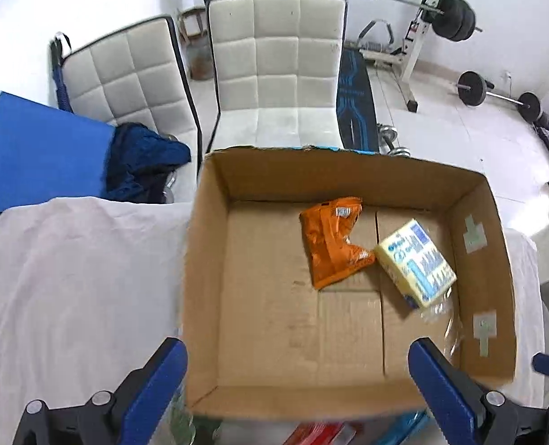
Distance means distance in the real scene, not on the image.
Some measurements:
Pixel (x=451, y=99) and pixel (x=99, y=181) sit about 220.4 centimeters from each other.
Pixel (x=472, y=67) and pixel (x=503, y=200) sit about 123.5 centimeters from each other.
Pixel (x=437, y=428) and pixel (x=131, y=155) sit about 94.0 centimeters from each other.
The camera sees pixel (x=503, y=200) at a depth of 123.6 centimeters.
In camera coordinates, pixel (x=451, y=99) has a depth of 163.0 centimeters.
